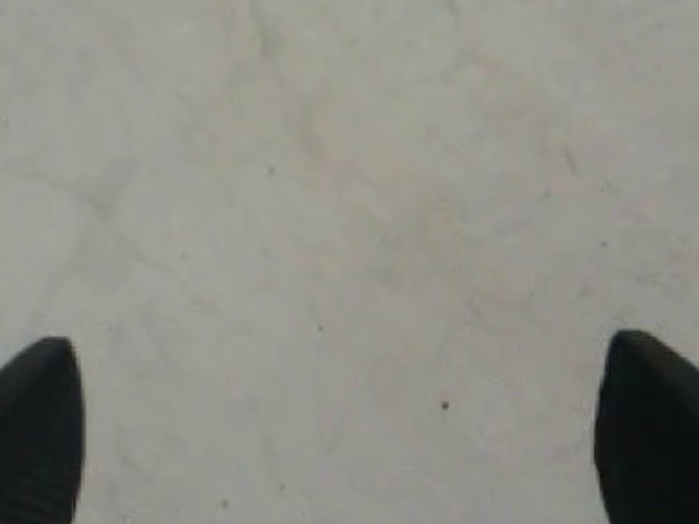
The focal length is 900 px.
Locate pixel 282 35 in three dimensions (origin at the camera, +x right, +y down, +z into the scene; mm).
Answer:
(-15, -49, 192)

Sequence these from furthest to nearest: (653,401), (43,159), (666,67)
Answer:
(43,159) > (666,67) > (653,401)

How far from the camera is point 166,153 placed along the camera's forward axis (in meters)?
0.20

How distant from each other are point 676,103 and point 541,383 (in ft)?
0.20

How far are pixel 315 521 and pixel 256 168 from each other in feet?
0.26

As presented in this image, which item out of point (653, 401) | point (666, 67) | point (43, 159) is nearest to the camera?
point (653, 401)

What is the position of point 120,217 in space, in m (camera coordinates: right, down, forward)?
(-0.053, -0.010, 0.209)

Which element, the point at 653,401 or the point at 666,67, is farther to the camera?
the point at 666,67

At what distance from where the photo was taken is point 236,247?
0.663ft

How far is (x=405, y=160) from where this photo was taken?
189 millimetres

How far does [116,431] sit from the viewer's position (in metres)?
0.22

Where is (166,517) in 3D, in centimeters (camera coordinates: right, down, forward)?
(-4.2, 5.8, 21.7)

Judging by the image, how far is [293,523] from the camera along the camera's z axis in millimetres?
208

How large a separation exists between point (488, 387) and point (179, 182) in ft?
0.26

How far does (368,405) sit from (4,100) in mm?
110

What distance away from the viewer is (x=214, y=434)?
0.691 ft

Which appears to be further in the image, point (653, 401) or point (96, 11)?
point (96, 11)

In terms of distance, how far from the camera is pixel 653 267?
0.590 feet

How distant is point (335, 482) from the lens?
0.671 ft

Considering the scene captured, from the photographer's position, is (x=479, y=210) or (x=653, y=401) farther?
(x=479, y=210)

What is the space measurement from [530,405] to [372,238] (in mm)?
47

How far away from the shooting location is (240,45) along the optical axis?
0.20 m

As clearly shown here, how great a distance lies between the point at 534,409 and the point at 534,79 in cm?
6.7
